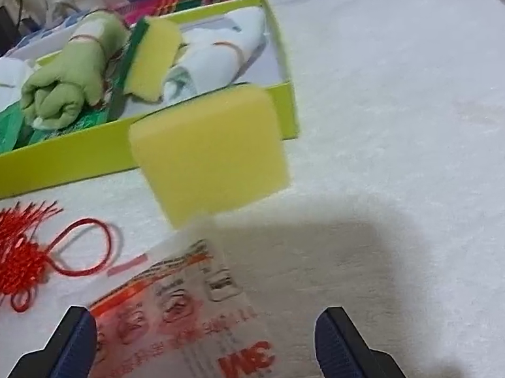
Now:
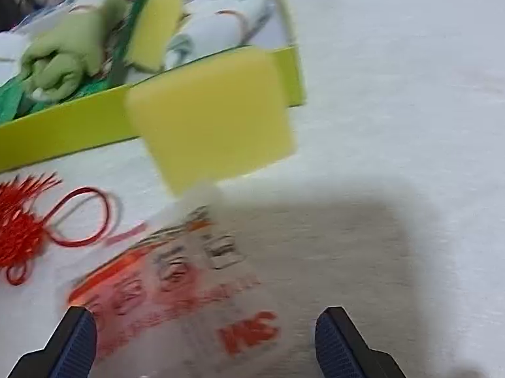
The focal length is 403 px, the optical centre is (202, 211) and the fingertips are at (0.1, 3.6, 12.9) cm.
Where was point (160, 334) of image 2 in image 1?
[163, 363]
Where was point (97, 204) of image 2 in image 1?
[98, 234]
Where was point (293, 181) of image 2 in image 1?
[287, 214]
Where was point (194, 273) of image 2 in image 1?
[194, 305]
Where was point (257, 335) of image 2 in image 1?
[254, 363]
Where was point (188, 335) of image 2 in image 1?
[189, 364]
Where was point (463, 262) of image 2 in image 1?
[451, 292]
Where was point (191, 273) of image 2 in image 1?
[191, 305]
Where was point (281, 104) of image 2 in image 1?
[277, 138]
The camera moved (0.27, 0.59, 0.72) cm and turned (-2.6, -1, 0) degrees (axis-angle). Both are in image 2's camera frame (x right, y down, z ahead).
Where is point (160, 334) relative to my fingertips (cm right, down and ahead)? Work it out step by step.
In image 1: (163, 363)
Lens distortion: too large to triangulate
Estimated depth ≈ 12.0 cm
Right of the camera = (x − centre x) × depth ÷ focal length = (160 − 202) × 12.0 ÷ 403 = -1.3 cm
Down from the camera = (y − centre y) × depth ÷ focal length = (334 − 211) × 12.0 ÷ 403 = 3.7 cm
From the fingertips = (right, down, depth) − fingertips = (-1.3, 3.7, 12.0) − (0.1, 3.6, 12.9) = (-1.4, 0.1, -0.9) cm
Would closing now pinch that exact spot? yes
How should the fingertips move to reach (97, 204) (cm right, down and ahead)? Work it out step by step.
In image 1: (98, 234)
Lens distortion: small
Corrected for the turn = (98, 234) rotated by (2.6, 1, 0) degrees = (106, 216)
Shift in y = 216 − 204 = 12 px
Pixels from centre = 216 − 211 = 5 px
Depth = (focal length × move down − pixels from centre × move ahead) ÷ shift = (403 × 0.59 − 5 × 0.72) ÷ 12 = (237.77 − 3.6) ÷ 12 = 234.17 ÷ 12 = 19.5 cm
Right of the camera = (x − centre x) × depth ÷ focal length = (97 − 202) × 19.5 ÷ 403 = -5.1 cm
Down from the camera = (y − centre y) × depth ÷ focal length = (204 − 211) × 19.5 ÷ 403 = -0.3 cm
From the fingertips = (right, down, depth) − fingertips = (-5.1, -0.3, 19.5) − (0.1, 3.6, 12.9) = (-5.2, -3.9, 6.6) cm
Would closing now pinch that exact spot? no
